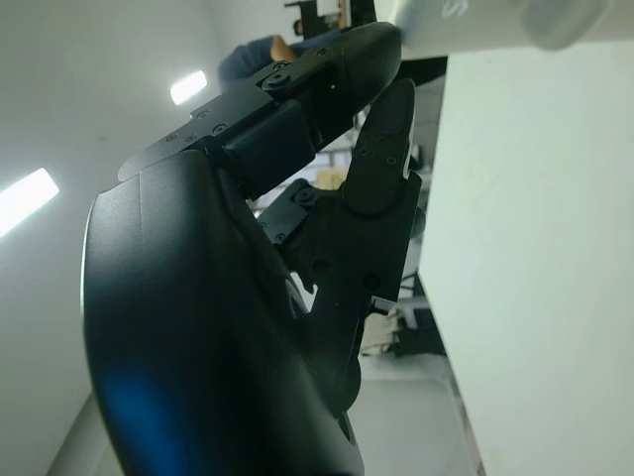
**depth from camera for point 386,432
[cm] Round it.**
~135 centimetres

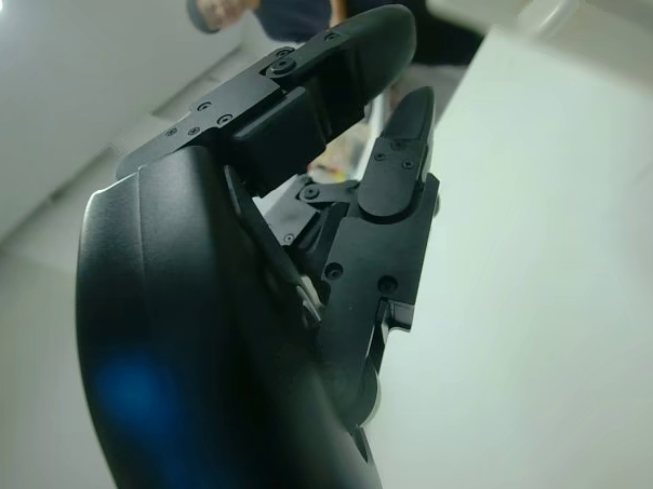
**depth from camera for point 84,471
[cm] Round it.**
~159 centimetres

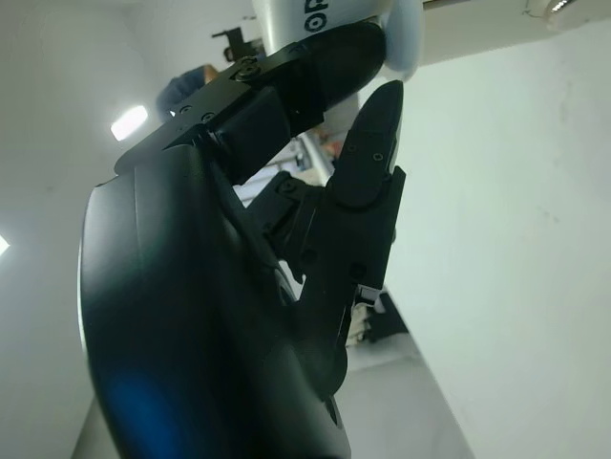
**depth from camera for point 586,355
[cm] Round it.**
~20 centimetres

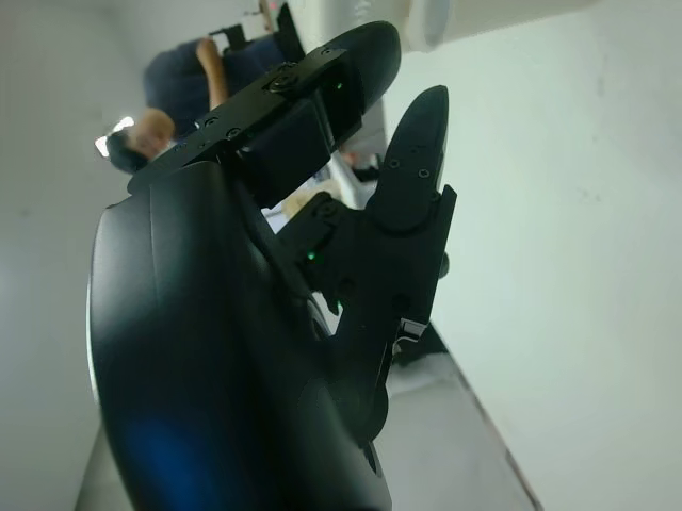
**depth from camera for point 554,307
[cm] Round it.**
~30 centimetres

